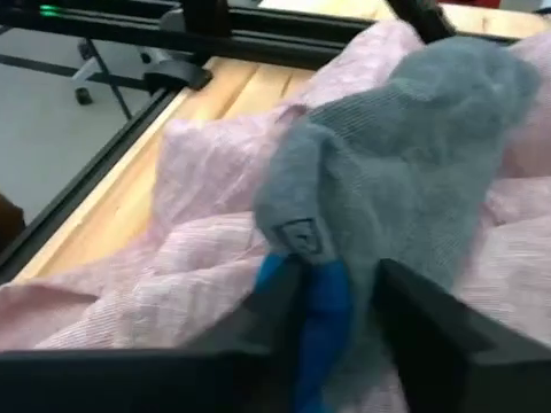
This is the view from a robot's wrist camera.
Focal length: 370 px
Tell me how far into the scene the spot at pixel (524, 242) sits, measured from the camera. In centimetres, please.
12.1 centimetres
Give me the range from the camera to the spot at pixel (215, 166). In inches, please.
6.3 inches
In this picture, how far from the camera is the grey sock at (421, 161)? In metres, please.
0.120 metres
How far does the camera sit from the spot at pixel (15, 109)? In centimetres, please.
162.2 centimetres
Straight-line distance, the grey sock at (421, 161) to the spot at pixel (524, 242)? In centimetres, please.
4.6 centimetres
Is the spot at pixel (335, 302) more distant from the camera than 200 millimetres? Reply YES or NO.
NO
